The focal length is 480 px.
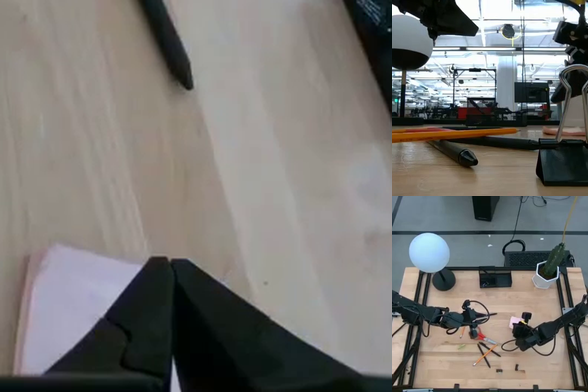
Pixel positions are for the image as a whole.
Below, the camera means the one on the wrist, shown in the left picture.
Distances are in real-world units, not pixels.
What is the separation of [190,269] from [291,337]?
0.031m

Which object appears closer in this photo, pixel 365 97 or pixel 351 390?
pixel 351 390

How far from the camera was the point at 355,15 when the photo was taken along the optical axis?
35.4cm

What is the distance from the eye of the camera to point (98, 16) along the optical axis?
205 mm

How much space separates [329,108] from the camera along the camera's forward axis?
0.986ft

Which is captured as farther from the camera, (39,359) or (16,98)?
(16,98)

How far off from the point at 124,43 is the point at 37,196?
3.41 inches

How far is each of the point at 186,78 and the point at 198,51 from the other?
0.095ft

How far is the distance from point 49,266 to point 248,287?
0.300 ft

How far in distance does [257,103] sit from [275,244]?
0.248 feet

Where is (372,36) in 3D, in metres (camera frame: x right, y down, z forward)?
(0.116, -0.107, 0.343)

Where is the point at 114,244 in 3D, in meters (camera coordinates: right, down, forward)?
(-0.030, 0.018, 0.175)

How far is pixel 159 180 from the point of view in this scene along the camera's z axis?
0.198 meters

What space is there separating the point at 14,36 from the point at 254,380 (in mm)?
161

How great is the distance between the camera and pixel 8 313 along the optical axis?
5.57 inches

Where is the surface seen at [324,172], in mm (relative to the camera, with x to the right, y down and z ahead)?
(68, -13, 277)

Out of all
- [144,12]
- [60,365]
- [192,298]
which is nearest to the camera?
[60,365]

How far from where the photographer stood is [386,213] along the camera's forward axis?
30.4 centimetres

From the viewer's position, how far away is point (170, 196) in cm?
19.9

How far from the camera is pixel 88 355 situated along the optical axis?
0.201ft

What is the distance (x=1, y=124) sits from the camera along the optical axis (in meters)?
0.160

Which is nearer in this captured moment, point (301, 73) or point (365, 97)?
point (301, 73)

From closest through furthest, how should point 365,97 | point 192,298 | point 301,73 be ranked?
point 192,298
point 301,73
point 365,97
